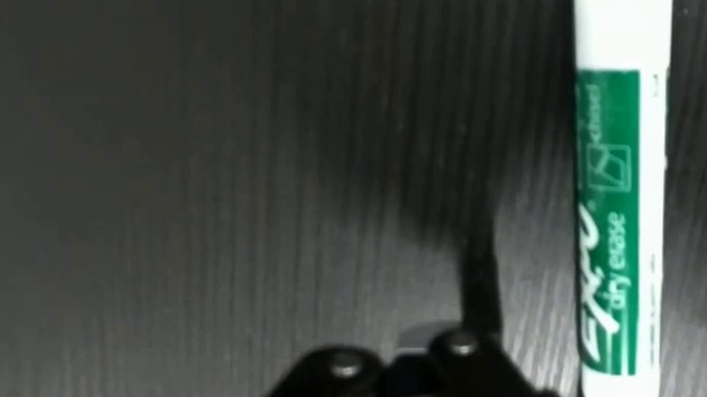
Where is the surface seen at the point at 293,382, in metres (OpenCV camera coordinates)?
(-0.009, 0.028, 0.115)

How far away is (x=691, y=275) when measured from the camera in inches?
6.21

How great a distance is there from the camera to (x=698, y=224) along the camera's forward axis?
0.507ft

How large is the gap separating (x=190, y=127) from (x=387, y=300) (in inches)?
2.25

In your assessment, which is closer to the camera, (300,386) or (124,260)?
(300,386)

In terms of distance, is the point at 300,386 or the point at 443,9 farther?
the point at 443,9

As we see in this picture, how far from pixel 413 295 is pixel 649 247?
0.177ft

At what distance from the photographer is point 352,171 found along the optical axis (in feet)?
0.55

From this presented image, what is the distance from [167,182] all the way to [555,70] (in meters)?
0.09

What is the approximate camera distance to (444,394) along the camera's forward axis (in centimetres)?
11.4

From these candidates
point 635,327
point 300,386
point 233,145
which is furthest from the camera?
point 233,145

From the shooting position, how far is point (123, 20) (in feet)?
0.55

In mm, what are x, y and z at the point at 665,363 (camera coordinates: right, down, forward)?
(72, 38, 164)

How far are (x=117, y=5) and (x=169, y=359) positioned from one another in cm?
8.1

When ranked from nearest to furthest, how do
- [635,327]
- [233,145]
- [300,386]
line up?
[300,386] → [635,327] → [233,145]

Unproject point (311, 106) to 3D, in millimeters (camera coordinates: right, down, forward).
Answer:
(-9, -19, 164)

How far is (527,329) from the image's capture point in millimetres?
167

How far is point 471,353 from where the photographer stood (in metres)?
0.12

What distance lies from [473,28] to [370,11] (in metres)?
0.02

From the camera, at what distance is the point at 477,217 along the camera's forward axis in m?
0.16

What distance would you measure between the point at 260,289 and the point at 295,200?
0.02 metres

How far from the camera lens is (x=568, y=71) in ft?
0.50

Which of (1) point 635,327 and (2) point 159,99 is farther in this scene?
(2) point 159,99
